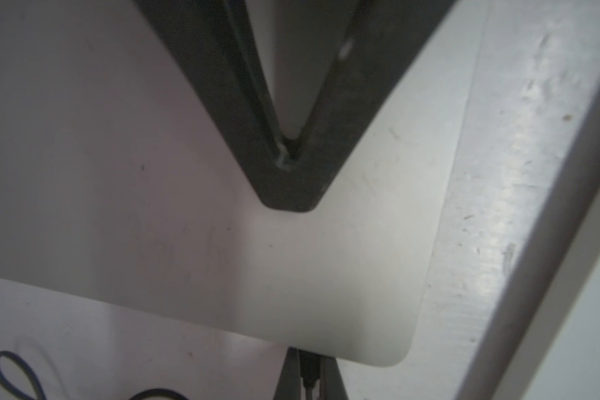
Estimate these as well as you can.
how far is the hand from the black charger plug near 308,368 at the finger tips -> 0.9 cm.
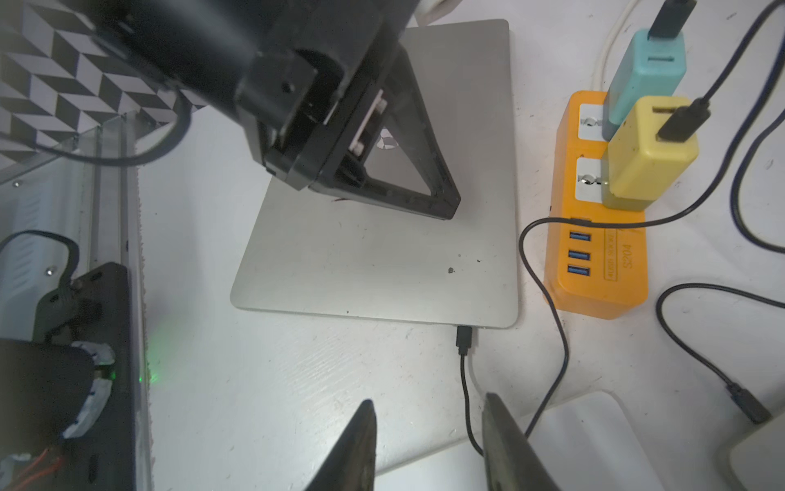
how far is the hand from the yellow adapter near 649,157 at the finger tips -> 16.1 cm.
